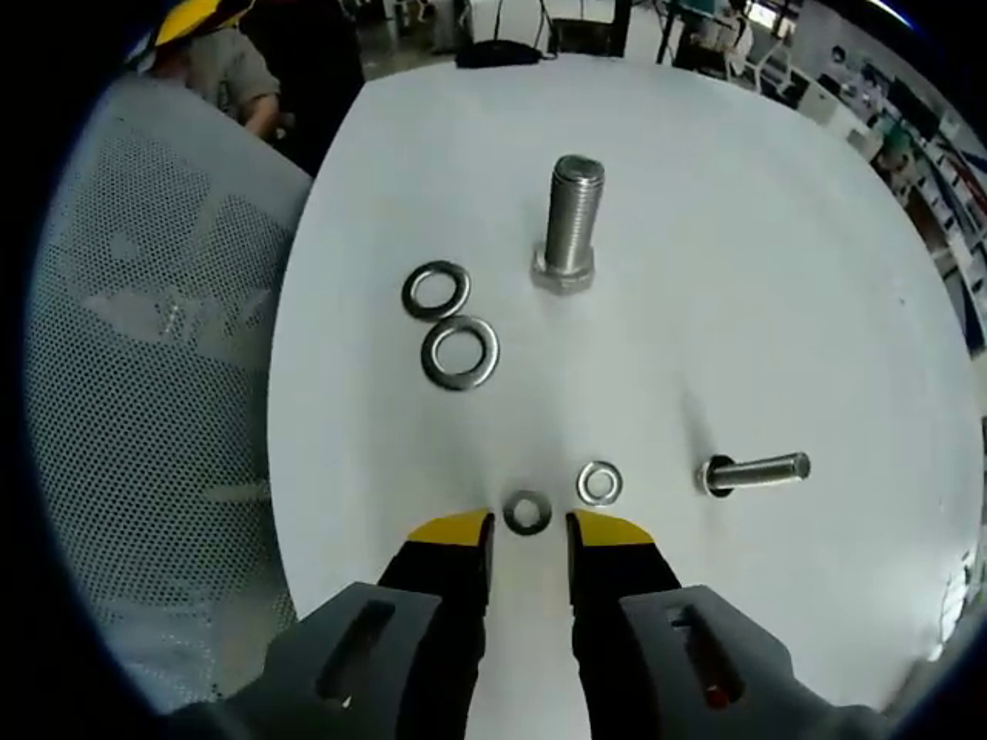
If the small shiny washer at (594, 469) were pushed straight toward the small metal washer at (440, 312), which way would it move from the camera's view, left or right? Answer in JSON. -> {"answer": "left"}
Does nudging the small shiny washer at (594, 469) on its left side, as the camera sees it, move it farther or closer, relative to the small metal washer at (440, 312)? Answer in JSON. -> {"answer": "farther"}
